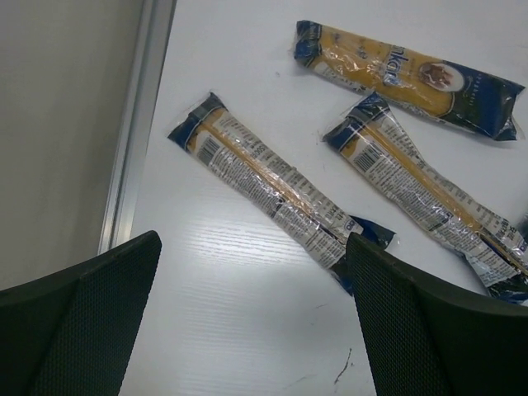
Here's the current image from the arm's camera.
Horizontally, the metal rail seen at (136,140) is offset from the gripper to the left.
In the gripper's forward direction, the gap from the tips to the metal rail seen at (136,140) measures 25.1 centimetres.
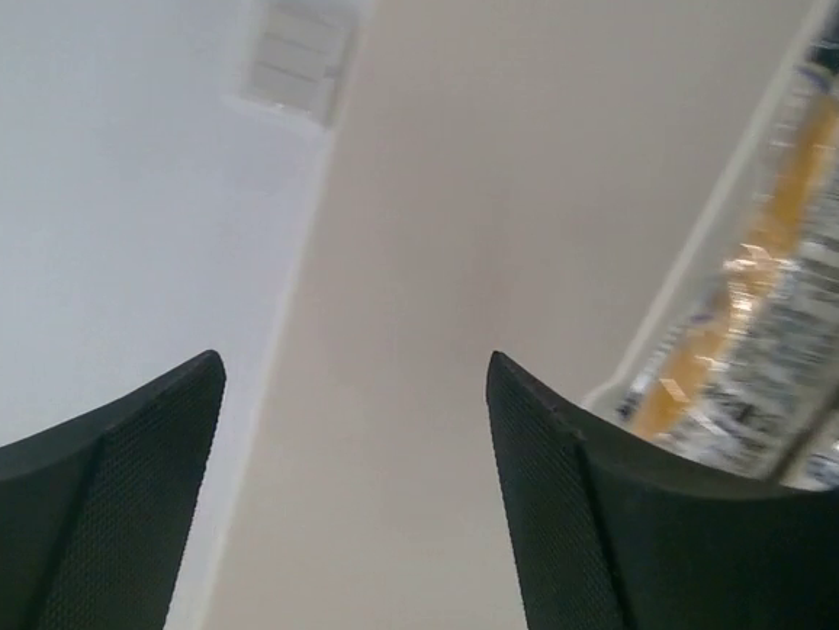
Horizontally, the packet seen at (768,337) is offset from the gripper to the right.
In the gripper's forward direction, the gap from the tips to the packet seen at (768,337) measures 2.2 centimetres.
